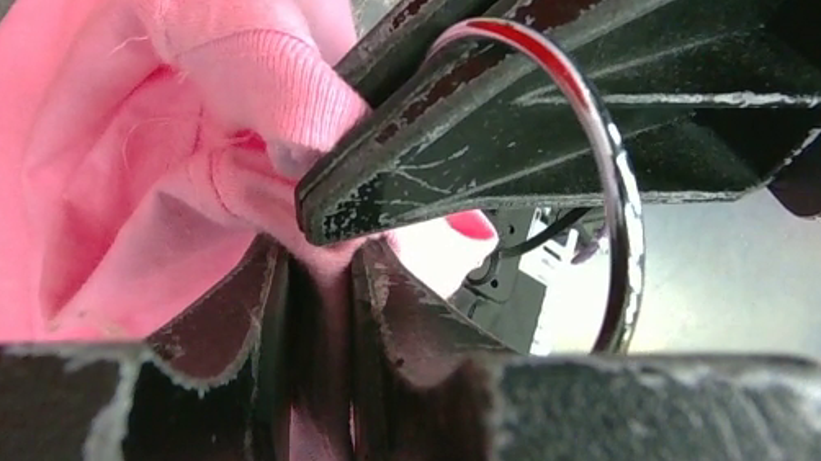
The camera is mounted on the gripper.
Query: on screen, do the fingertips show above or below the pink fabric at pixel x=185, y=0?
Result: below
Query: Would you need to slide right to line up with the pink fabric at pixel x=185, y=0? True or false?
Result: false
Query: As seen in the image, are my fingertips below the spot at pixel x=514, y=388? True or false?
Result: false
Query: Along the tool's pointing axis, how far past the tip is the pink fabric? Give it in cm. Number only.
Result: 0.8
